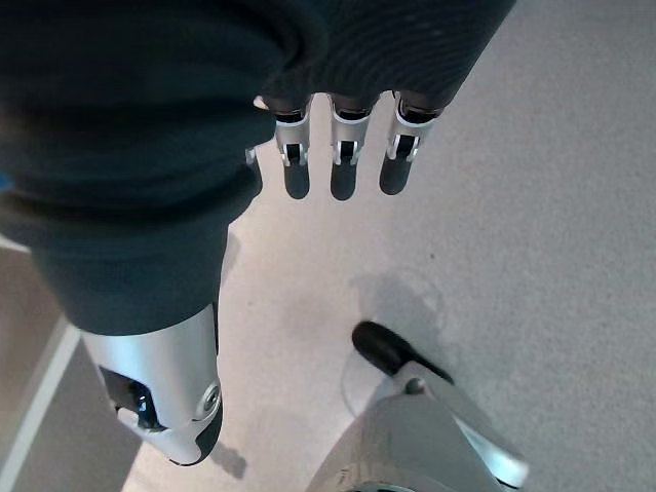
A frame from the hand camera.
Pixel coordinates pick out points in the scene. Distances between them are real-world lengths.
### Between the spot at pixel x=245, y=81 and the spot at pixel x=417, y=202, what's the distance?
623 millimetres

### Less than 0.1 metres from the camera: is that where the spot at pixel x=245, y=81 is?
yep

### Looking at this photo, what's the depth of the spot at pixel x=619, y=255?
562 millimetres

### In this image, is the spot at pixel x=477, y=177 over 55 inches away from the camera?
nope

